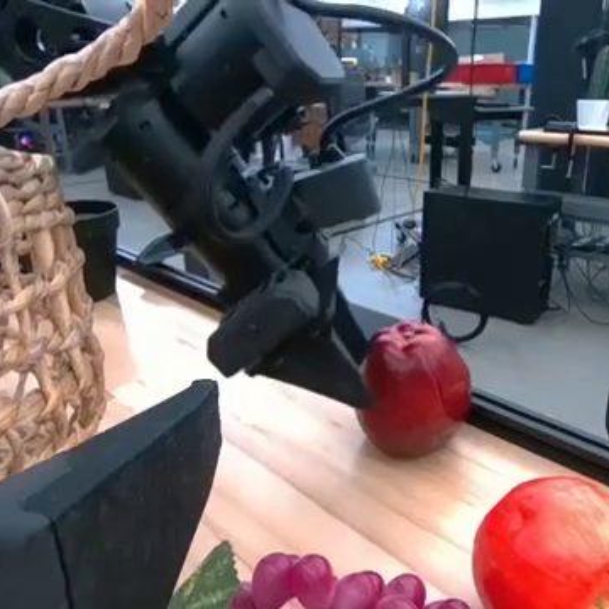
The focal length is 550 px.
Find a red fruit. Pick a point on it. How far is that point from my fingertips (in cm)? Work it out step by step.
Where the fingertips would meet: at (425, 399), depth ≈ 10.9 cm
Red fruit: at (411, 420), depth ≈ 33.9 cm
Ahead = object depth - fingertip depth = 33.9 - 10.9 = 23.0 cm
Right of the fingertips ≈ 1.4 cm
Down from the fingertips ≈ 5.2 cm
Straight-line distance = √(ahead² + right² + down²) = √(23.0² + 1.4² + 5.2²) = 23.6 cm
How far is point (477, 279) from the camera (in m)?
2.81
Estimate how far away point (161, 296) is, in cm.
62.5
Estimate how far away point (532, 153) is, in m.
2.89
